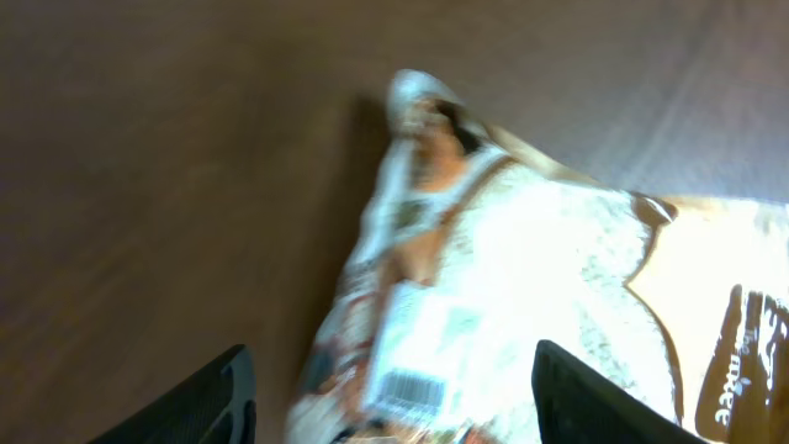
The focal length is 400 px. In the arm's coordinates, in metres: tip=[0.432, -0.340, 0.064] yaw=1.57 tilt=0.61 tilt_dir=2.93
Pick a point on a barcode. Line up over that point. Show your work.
Barcode: pixel (412, 392)
Spot straight below the gripper: (373, 334)
Offset right in the image: about 0.015 m
Offset up in the image: about -0.022 m
Image right, in the arm's axes = (cos(yaw), sin(yaw)) = (cos(1.57), sin(1.57)) = (0.001, 1.000)
Image up, in the arm's axes = (-sin(yaw), cos(yaw)) = (-1.000, 0.001)
Move = offset right * image right + offset up * image up = 0.015 * (0.001, 1.000) + (-0.022) * (-1.000, 0.001) = (0.022, 0.015) m
Goal = tip + move = (0.432, -0.340) + (0.022, 0.015) = (0.454, -0.325) m
Distance to move = sqrt(0.022^2 + 0.015^2) = 0.027 m
Lined up before the move (within 0.02 m)? 0.027 >= 0.02, so no
